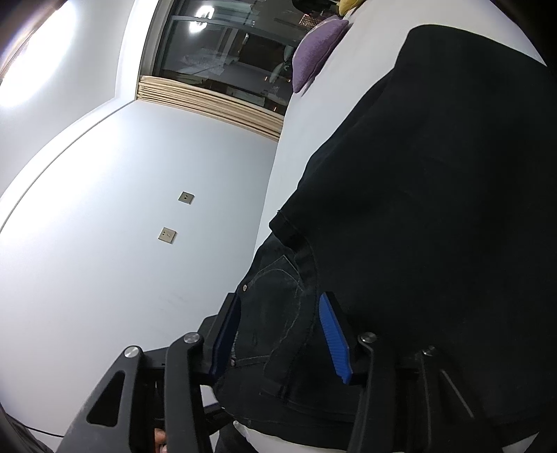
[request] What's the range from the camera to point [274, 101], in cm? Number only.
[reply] 247.9
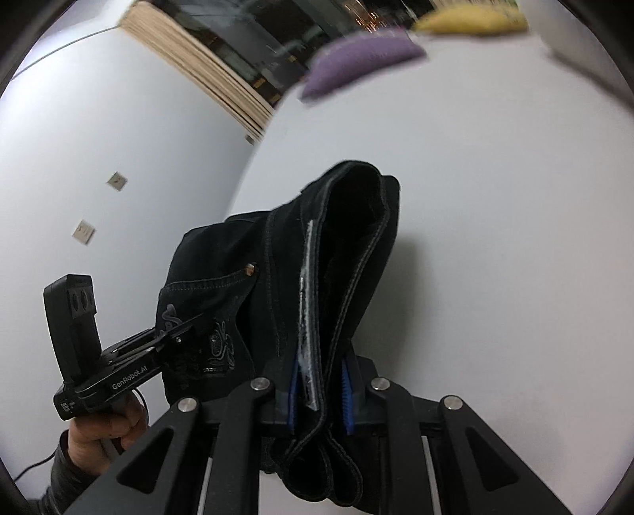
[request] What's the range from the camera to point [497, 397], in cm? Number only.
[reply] 12.2
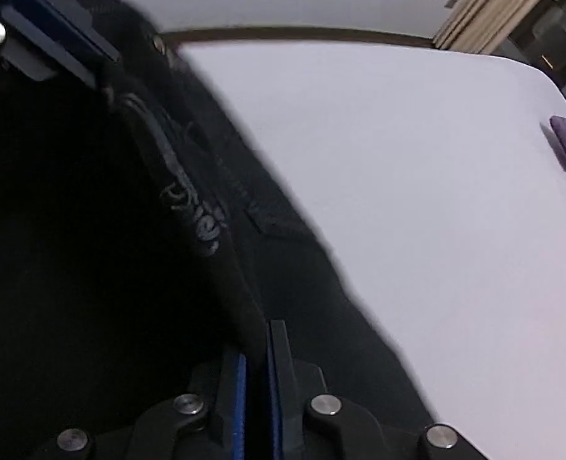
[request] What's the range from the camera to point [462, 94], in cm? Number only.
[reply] 52.6
